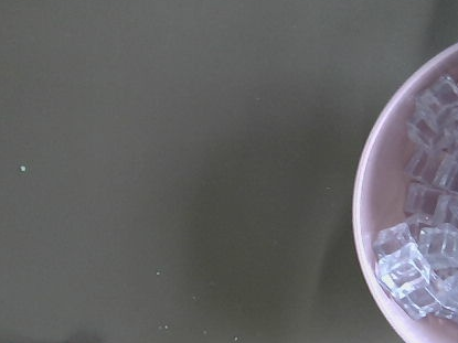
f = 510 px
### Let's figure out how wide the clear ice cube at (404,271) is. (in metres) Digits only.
0.029

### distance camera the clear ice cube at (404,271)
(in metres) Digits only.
0.294

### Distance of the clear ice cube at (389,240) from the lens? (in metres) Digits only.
0.312

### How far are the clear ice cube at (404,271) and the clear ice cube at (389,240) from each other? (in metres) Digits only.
0.025

